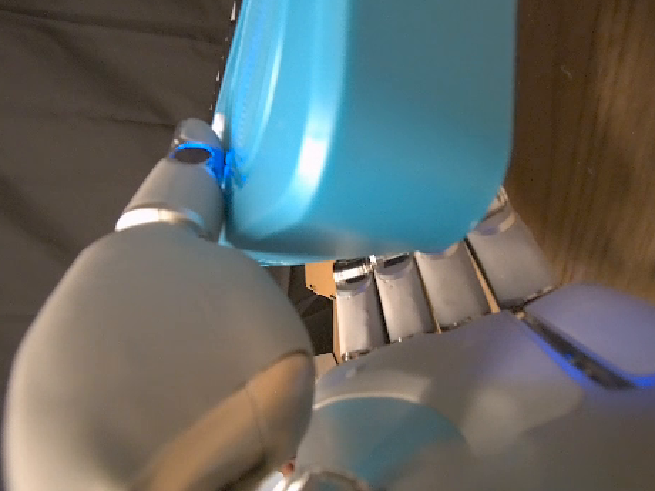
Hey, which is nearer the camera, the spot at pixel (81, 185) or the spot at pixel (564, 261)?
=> the spot at pixel (564, 261)
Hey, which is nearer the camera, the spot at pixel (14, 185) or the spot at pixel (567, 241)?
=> the spot at pixel (567, 241)
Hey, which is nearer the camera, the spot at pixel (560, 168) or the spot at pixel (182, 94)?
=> the spot at pixel (560, 168)
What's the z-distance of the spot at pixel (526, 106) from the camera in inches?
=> Its depth is about 6 in.
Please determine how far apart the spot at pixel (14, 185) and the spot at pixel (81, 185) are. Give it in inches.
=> Straight line: 3 in.
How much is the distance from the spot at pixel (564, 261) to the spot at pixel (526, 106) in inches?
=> Approximately 3 in.
